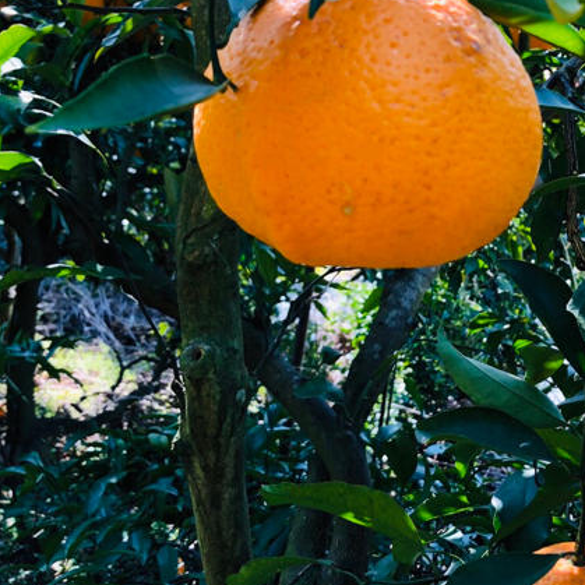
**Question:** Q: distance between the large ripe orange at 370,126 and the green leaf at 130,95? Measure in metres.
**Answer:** 0.069

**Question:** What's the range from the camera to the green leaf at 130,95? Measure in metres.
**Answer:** 0.321

